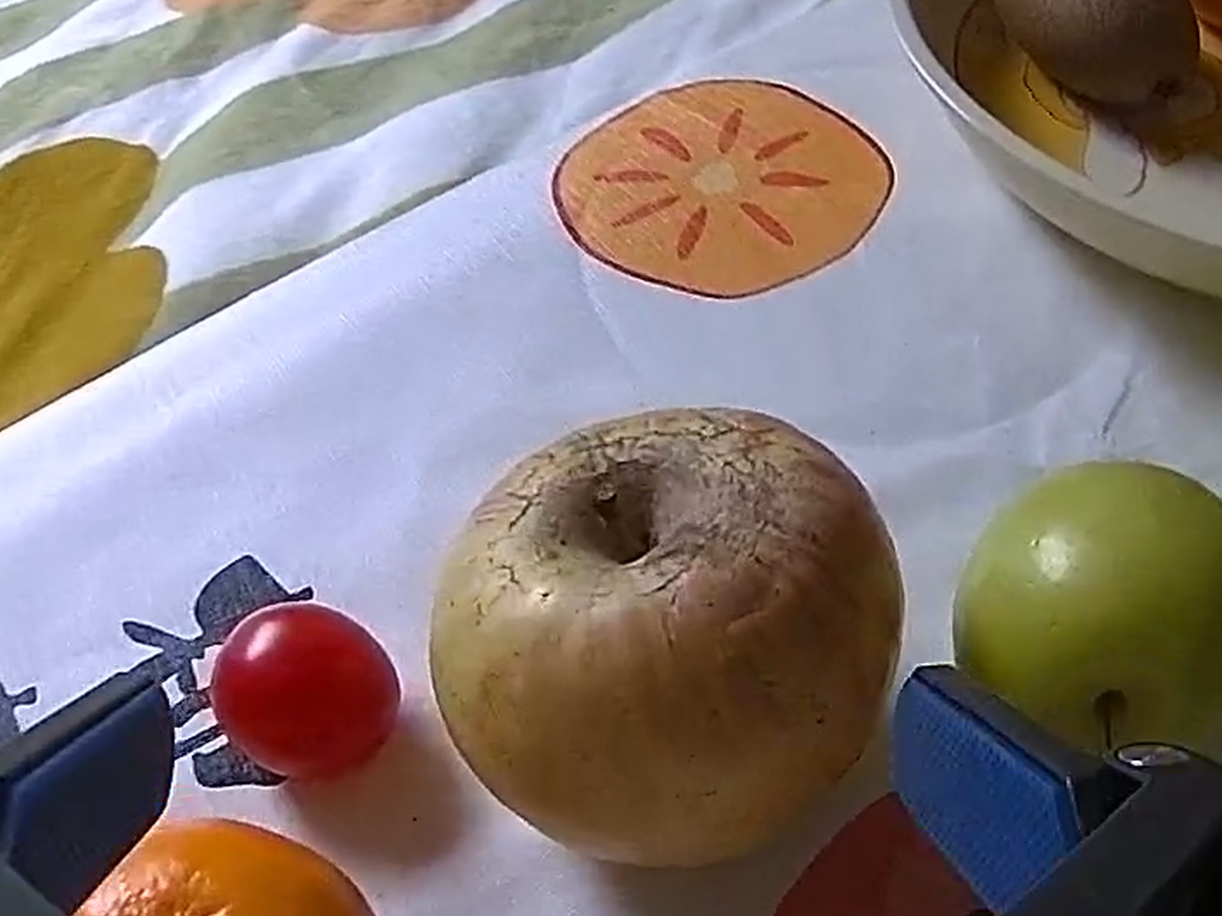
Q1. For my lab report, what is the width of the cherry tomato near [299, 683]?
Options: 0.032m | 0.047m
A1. 0.032m

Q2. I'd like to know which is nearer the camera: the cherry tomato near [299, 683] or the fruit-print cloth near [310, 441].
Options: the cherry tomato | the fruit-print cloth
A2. the cherry tomato

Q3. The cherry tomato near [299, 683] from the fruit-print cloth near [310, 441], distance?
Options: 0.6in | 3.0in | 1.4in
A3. 3.0in

